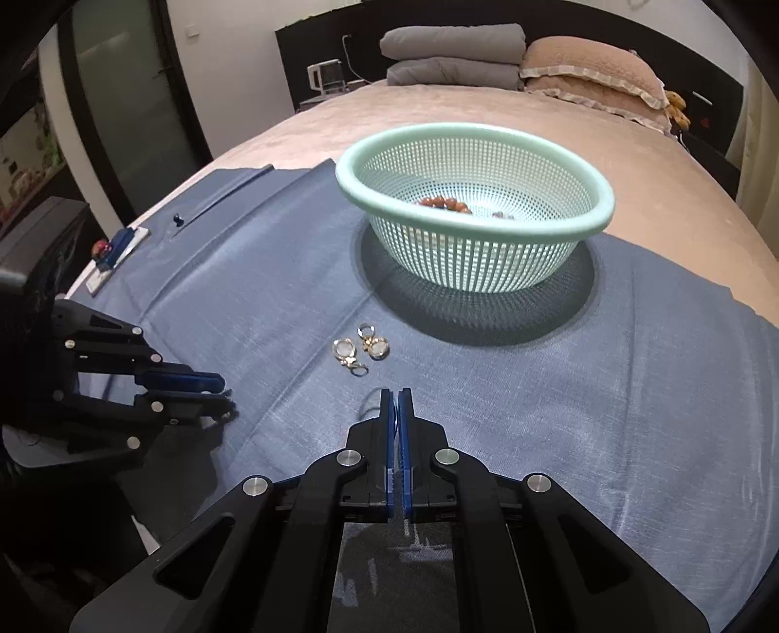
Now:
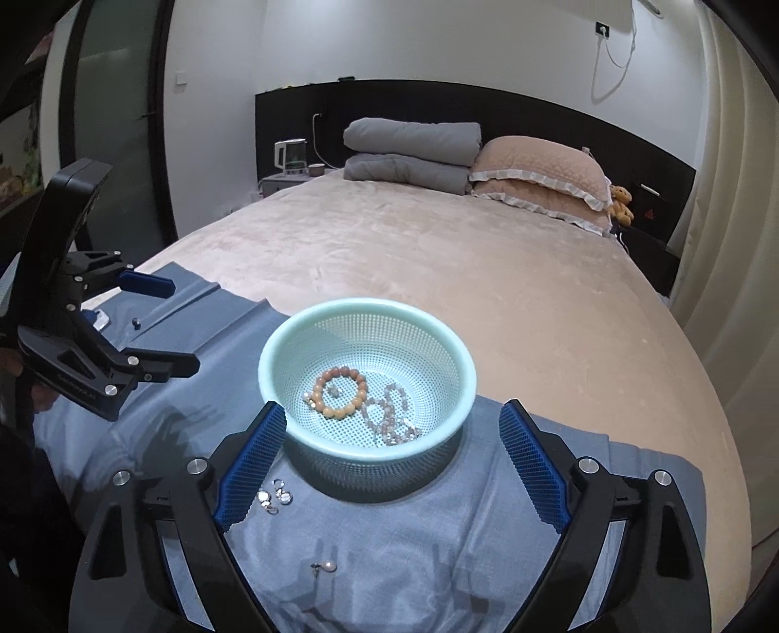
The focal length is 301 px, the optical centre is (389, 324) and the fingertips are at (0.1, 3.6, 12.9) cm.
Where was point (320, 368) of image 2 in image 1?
[408, 201]
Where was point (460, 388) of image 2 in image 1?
[592, 199]
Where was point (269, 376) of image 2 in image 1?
[356, 175]
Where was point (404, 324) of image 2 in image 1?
[507, 148]
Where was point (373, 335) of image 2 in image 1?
[467, 167]
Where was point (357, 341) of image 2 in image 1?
[448, 176]
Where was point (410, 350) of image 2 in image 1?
[514, 177]
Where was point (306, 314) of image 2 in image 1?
[386, 135]
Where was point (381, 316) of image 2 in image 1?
[478, 140]
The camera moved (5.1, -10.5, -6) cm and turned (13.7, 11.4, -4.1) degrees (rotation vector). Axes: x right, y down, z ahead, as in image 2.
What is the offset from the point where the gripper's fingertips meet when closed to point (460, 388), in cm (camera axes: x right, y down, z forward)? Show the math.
In image 1: (592, 199)
Lens distortion: too large to triangulate
Estimated depth ≈ 27.9 cm
Right of the camera ≈ 6.9 cm
Down from the camera ≈ 6.2 cm
Offset = (right, down, depth) − fingertips = (6.9, 6.2, 27.9) − (0.1, 3.6, 12.9) = (6.8, 2.6, 15.0) cm
Between the fingers? no
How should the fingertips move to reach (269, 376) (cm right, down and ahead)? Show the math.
In image 1: (356, 175)
Lens distortion: too large to triangulate
Estimated depth ≈ 25.5 cm
Right of the camera ≈ -10.8 cm
Down from the camera ≈ 4.8 cm
Offset = (right, down, depth) − fingertips = (-10.8, 4.8, 25.5) − (0.1, 3.6, 12.9) = (-10.9, 1.2, 12.6) cm
Between the fingers? no
